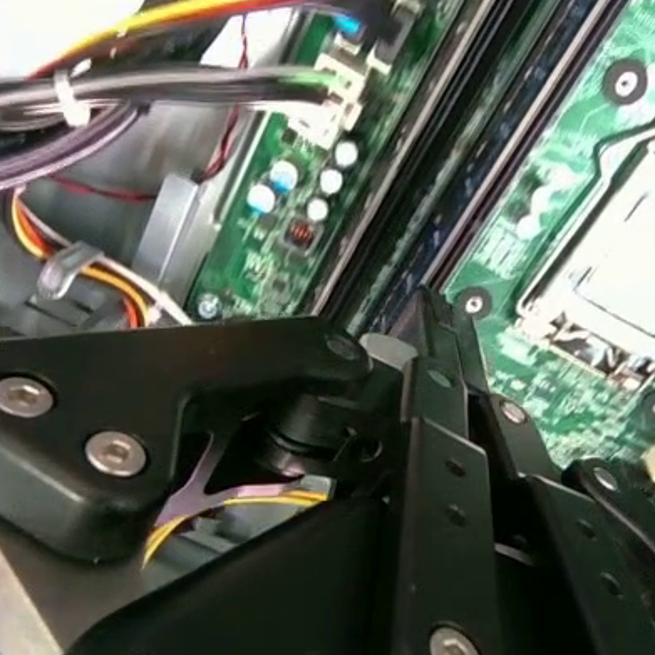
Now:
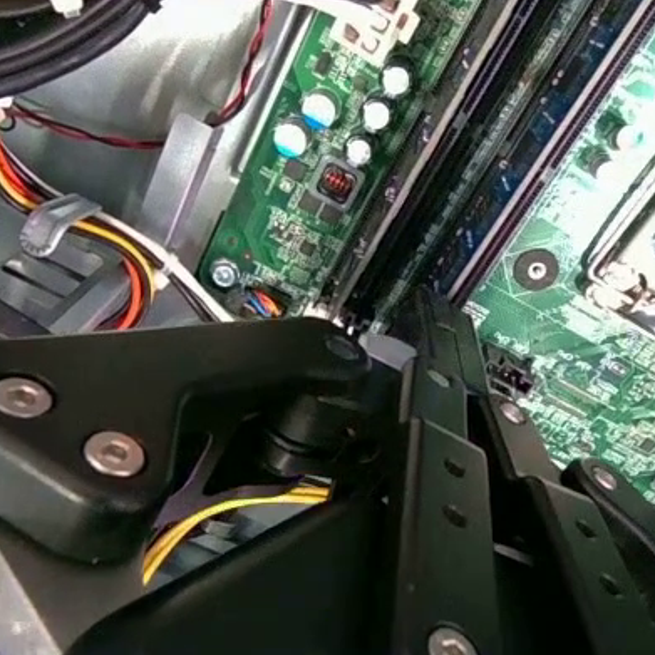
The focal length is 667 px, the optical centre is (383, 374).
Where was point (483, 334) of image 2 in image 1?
hidden
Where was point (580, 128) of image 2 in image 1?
[502, 188]
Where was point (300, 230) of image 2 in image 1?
[272, 271]
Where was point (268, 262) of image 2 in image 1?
[246, 296]
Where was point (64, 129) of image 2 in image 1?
[71, 184]
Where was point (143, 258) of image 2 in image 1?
[139, 297]
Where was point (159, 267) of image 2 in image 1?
[152, 304]
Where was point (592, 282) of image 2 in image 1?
[520, 314]
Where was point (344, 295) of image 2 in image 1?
hidden
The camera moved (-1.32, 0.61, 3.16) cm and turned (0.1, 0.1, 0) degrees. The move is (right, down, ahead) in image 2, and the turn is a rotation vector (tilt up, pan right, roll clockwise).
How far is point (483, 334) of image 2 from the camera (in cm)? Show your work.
Match in image 1: hidden, so can't triangulate
Depth ≈ 19.0 cm
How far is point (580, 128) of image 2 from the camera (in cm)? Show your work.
Match in image 1: (502, 188)
Lens distortion: small
With the camera's turn undone = (502, 188) rotated by (-0.1, -0.1, 0) degrees = (501, 189)
Parallax in x = 501 - 580 = -79 px
Pixels from centre = 501 - 383 = 118 px
Depth = (focal length * move right - pixels from centre * move ahead) / parallax = (667 * (-1.32) - 118 * 3.16) / (-79) = (-880.44 - 372.88) / (-79) = -1253.32 / (-79) = 15.9 cm
